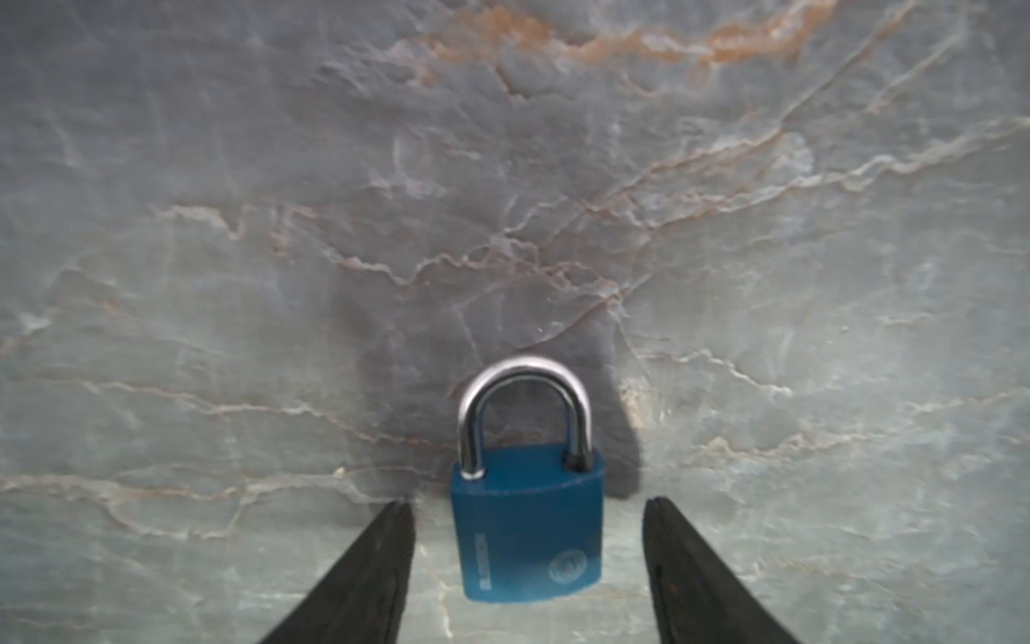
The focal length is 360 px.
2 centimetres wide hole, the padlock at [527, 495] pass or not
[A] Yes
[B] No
[B] No
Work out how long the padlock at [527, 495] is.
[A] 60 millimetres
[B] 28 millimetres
[A] 60 millimetres
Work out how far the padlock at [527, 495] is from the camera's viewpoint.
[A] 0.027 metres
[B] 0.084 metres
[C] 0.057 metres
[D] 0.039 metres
[B] 0.084 metres
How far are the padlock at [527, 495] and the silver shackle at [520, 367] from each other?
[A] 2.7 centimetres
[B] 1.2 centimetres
[A] 2.7 centimetres
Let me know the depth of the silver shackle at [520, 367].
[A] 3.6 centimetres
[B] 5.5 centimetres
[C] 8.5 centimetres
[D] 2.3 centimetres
[C] 8.5 centimetres
